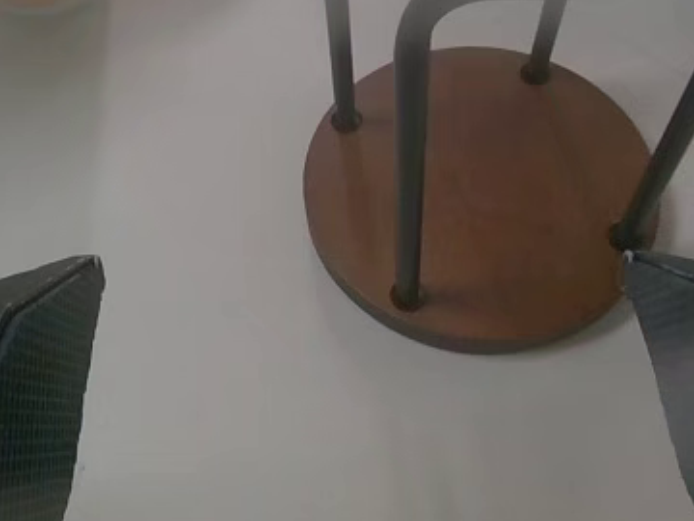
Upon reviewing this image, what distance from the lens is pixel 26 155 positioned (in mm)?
251

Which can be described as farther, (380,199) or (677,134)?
(380,199)

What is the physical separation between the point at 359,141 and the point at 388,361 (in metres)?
0.071

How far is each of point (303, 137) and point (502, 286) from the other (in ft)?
0.269

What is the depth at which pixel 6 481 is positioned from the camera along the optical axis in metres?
0.068

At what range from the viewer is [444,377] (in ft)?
0.694

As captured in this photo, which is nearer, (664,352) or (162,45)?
(664,352)

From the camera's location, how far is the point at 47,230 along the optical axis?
236mm

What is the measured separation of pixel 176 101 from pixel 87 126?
32mm

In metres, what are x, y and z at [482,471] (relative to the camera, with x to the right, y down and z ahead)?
(0.034, 0.053, 0.198)

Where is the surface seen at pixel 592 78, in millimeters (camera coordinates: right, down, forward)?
(82, -61, 257)

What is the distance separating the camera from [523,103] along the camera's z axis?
0.245m

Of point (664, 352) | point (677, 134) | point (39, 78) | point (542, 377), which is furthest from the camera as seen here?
point (39, 78)

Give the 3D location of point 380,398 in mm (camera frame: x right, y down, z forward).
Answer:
(9, 37, 209)

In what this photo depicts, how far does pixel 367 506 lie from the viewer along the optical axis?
0.195 m

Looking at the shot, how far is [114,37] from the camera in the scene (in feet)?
0.905

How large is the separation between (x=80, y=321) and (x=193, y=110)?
179 millimetres

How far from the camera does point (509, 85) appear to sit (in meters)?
0.248

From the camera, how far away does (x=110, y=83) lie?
265 mm

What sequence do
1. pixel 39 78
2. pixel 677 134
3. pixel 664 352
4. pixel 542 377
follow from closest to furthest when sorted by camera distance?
pixel 664 352
pixel 677 134
pixel 542 377
pixel 39 78

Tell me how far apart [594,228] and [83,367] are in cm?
16.9

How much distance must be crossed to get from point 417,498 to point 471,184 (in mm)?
92
